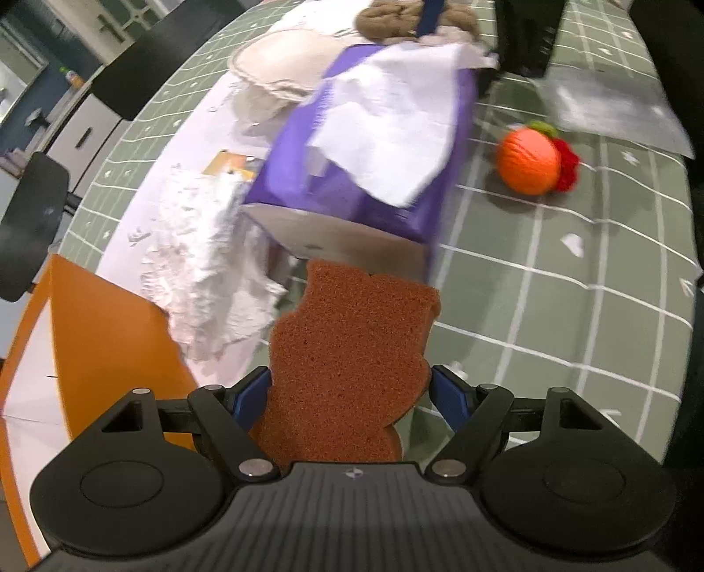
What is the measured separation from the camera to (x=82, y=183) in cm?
127.6

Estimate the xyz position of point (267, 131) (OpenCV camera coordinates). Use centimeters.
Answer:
(-8.3, -15.6, 28.5)

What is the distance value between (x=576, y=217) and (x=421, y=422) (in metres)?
0.153

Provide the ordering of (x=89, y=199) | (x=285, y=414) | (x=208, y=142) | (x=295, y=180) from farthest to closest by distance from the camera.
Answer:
(x=89, y=199), (x=208, y=142), (x=295, y=180), (x=285, y=414)

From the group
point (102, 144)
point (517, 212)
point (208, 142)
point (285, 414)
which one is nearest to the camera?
point (285, 414)

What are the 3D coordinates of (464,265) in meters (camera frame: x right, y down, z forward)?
(0.064, -0.016, 0.181)

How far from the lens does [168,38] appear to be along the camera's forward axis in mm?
459

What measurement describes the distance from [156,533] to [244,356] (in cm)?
17.5

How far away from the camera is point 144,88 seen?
482 mm

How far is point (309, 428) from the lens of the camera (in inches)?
4.29

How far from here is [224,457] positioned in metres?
0.061

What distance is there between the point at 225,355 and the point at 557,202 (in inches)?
9.47

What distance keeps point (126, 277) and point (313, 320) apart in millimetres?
280

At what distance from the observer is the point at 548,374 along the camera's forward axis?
0.478 ft

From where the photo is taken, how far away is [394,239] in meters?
0.131

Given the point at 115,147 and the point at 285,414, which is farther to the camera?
the point at 115,147

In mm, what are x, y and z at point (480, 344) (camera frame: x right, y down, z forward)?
(67, 27, 164)

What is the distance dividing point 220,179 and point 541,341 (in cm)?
20.8

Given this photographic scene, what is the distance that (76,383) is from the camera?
0.109 m

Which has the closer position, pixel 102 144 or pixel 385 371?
pixel 385 371

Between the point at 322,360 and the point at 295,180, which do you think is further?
the point at 295,180

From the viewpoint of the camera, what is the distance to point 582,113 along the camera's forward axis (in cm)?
16.9

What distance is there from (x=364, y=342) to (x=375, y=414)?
2.5 cm
